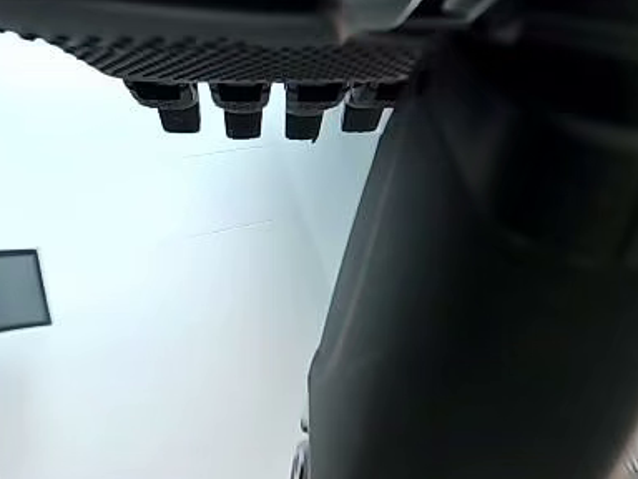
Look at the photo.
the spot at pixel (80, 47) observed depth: 6 cm
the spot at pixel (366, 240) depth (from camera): 6 cm
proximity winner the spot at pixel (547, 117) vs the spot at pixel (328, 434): the spot at pixel (547, 117)
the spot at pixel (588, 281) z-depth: 5 cm
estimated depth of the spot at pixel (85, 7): 5 cm
